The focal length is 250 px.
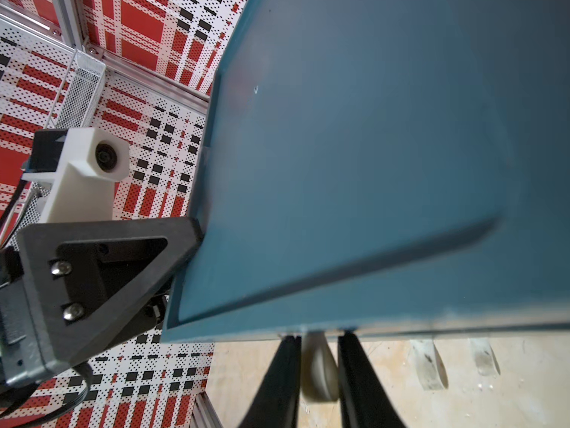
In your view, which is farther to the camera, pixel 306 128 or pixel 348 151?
pixel 306 128

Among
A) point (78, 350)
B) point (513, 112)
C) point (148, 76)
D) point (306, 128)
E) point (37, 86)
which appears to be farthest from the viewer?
point (148, 76)

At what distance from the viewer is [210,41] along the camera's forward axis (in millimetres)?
565

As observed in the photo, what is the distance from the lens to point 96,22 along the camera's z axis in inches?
22.09

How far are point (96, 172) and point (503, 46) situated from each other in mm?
224

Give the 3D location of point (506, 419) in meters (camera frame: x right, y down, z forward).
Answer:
(0.164, 0.142, 0.169)

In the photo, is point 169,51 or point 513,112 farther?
point 169,51

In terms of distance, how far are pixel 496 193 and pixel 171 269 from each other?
144mm

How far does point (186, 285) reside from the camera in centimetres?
14.8

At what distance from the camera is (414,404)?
0.227 meters

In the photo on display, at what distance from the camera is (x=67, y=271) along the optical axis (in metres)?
0.141

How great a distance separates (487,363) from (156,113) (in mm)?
824

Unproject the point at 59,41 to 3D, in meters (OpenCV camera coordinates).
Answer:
(-0.477, -0.345, 0.602)

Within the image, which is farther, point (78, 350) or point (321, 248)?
point (78, 350)

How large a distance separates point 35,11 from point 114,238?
2.304ft

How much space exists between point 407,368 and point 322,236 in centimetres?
25.5

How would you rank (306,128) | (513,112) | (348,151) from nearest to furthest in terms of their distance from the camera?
(513,112)
(348,151)
(306,128)

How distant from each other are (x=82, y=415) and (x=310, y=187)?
0.827 meters

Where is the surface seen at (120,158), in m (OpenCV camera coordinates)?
(-0.124, -0.040, 0.210)

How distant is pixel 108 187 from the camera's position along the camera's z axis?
210 millimetres

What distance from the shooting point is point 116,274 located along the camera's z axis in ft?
0.520

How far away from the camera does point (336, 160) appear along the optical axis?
6.3 centimetres

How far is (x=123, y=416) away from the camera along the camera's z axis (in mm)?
658
